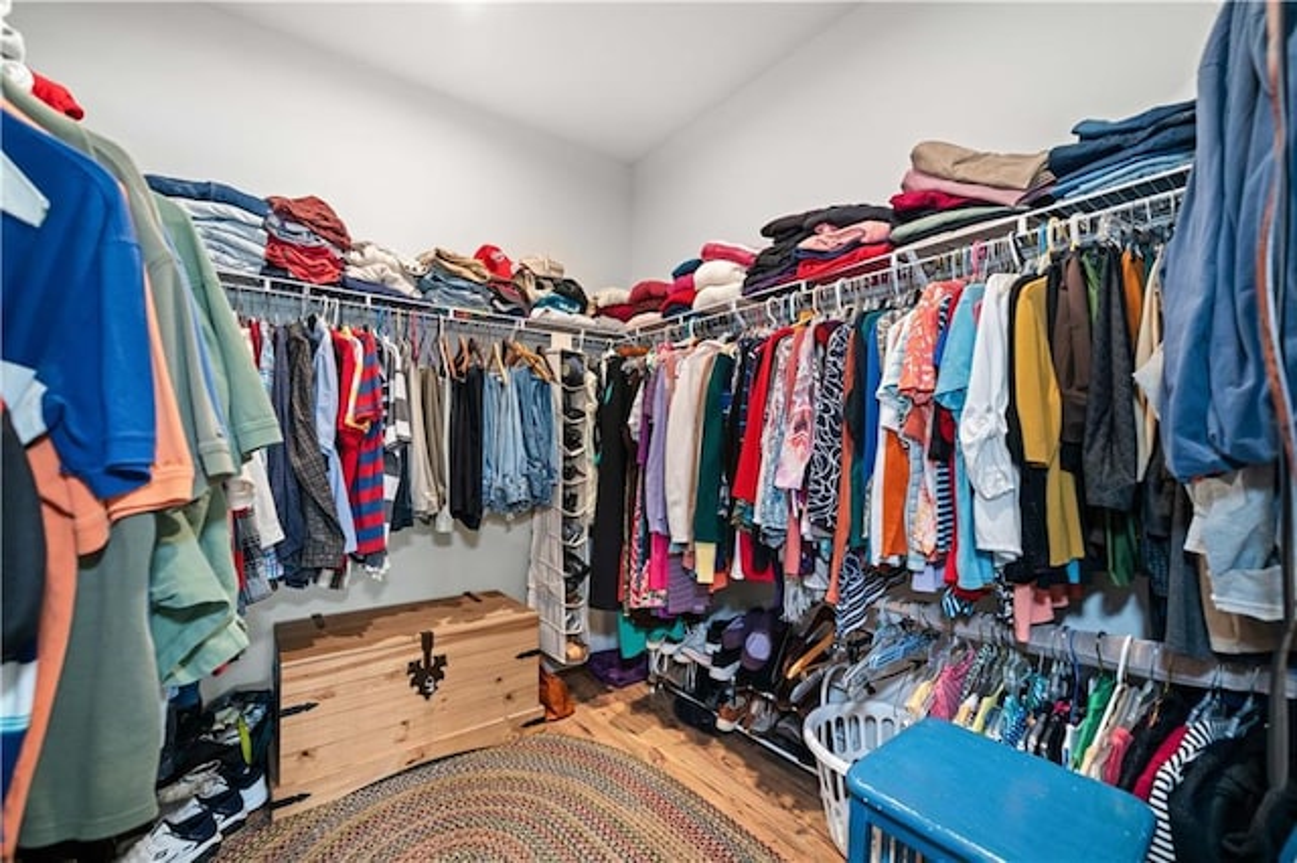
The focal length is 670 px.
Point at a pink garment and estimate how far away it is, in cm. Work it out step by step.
Position in the image: (797, 414)
Endpoints: (789, 531), (805, 327)
Apparent size = sqrt((805 - 789)^2 + (531 - 327)^2) = 205 px
True size ≈ 64.9 cm
Depth = focal length * true size / apparent size = 670 * 64.9 / 205 = 212.1 cm
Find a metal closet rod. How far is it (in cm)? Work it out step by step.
Position in the image: (945, 258)
Endpoints: (633, 339), (1180, 189)
Apparent size = sqrt((1180 - 633)^2 + (339 - 189)^2) = 567 px
True size ≈ 165.7 cm
Depth = focal length * true size / apparent size = 670 * 165.7 / 567 = 195.8 cm
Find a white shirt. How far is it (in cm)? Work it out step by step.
Position in the image: (992, 428)
Endpoints: (989, 278), (998, 562)
Apparent size = sqrt((998 - 989)^2 + (562 - 278)^2) = 284 px
True size ≈ 71.3 cm
Depth = focal length * true size / apparent size = 670 * 71.3 / 284 = 168.2 cm
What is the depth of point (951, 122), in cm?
242.2
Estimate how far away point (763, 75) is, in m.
3.105
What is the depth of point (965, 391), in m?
1.732
